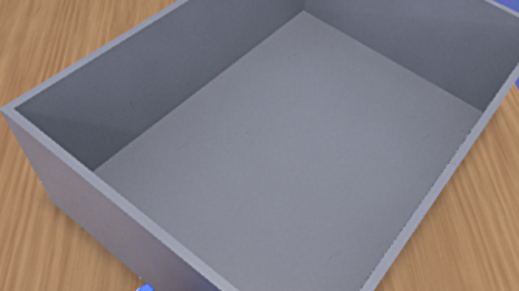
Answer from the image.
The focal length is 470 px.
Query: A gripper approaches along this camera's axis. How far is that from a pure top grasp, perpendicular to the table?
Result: 38°.
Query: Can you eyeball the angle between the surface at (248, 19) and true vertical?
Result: 0°.
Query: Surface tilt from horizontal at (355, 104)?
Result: 0°.
